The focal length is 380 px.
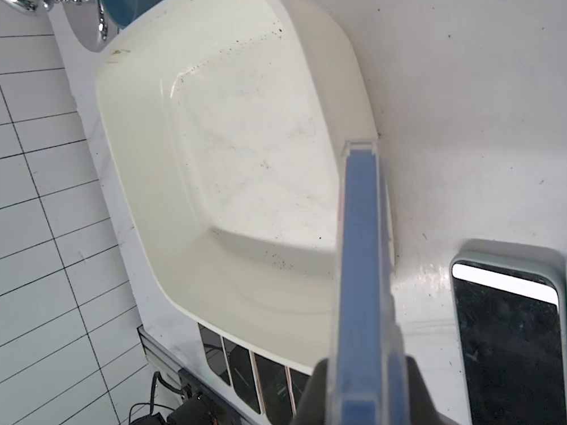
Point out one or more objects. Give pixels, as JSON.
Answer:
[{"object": "phone", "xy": [363, 246]}]

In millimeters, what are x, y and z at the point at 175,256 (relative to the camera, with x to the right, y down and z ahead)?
(-129, 48, 533)

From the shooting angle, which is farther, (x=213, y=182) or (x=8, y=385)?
(x=8, y=385)

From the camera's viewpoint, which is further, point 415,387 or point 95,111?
point 95,111

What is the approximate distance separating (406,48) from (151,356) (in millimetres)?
899

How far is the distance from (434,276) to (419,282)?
1.7 centimetres

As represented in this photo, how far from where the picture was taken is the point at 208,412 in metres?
0.752

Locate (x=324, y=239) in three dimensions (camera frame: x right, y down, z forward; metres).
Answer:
(0.041, 0.023, 0.368)

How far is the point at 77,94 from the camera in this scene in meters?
0.817

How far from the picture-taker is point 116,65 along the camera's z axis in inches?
16.93

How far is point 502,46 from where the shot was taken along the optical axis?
0.617ft

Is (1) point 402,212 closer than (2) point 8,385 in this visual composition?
Yes

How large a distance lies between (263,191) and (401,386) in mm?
360

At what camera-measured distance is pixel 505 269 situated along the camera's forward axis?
0.741 feet

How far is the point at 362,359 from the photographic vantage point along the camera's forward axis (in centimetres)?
6.1

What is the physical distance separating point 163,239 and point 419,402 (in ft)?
1.590

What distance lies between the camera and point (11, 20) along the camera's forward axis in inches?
31.45

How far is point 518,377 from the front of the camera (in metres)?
0.248
